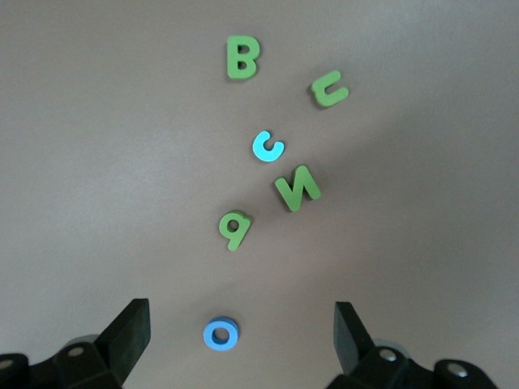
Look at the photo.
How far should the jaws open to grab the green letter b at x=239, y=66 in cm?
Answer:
Approximately 2.3 cm.
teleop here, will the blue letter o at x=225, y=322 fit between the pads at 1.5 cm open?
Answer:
No.
